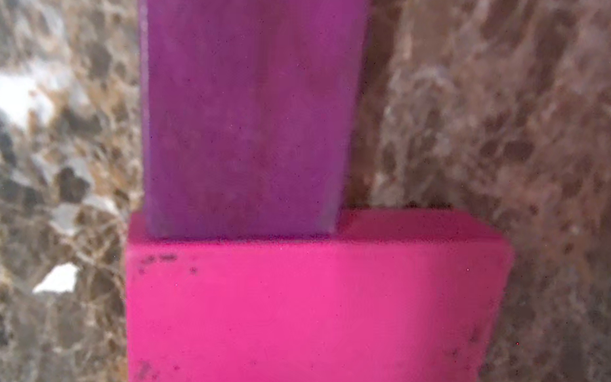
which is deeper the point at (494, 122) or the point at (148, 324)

the point at (494, 122)

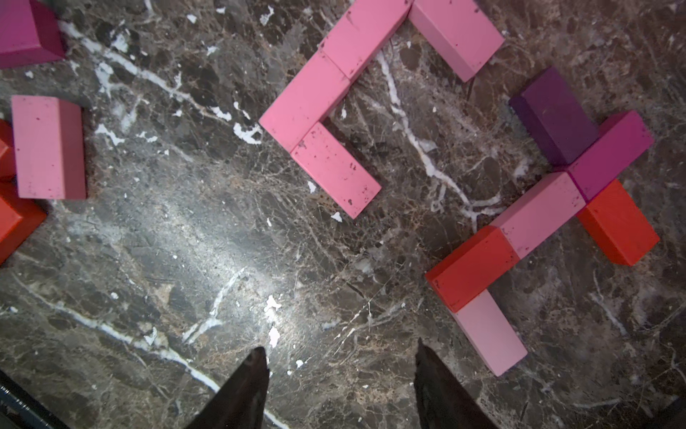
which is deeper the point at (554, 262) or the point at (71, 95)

the point at (554, 262)

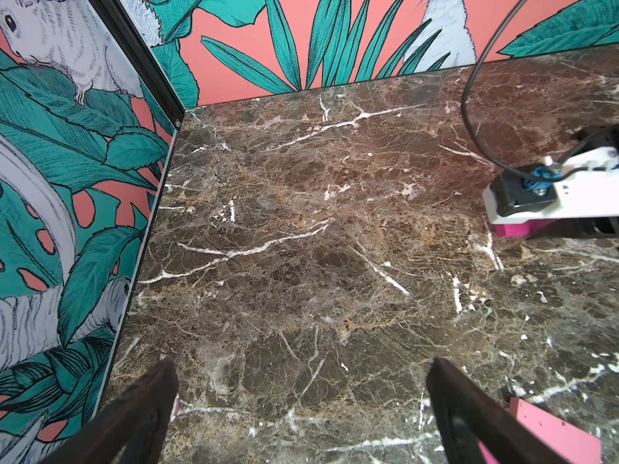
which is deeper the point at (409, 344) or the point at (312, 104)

the point at (312, 104)

